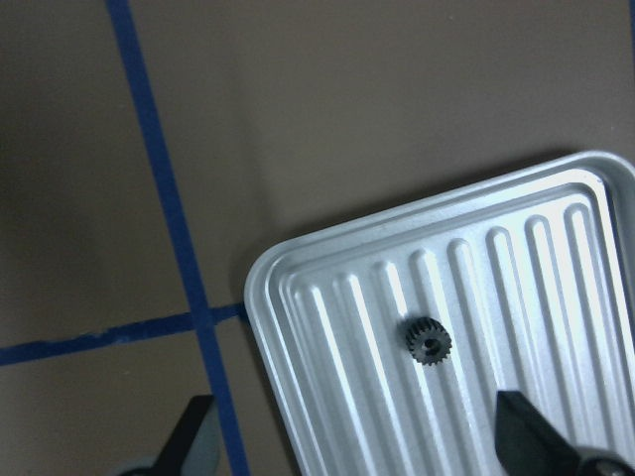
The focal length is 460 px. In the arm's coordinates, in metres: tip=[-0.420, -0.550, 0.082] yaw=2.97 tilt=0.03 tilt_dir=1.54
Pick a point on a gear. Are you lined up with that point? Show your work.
Gear: at (429, 341)
Going straight down, the gripper lands at: (343, 333)
Error right in the image ≈ 0.043 m
Error up in the image ≈ -0.003 m
Image right, in the arm's axes = (cos(yaw), sin(yaw)) = (cos(2.97), sin(2.97)) = (-0.985, 0.171)
Image up, in the arm's axes = (-sin(yaw), cos(yaw)) = (-0.171, -0.985)
Move = error right × image right + error up × image up = 0.043 × (-0.985, 0.171) + (-0.003) × (-0.171, -0.985) = (-0.042, 0.010) m
New position = tip + move = (-0.420, -0.550) + (-0.042, 0.010) = (-0.462, -0.540) m
Distance to move = √((-0.042)² + 0.010²) = 0.043 m
Lined up (within 0.02 m)? 0.043 ≥ 0.02, so no
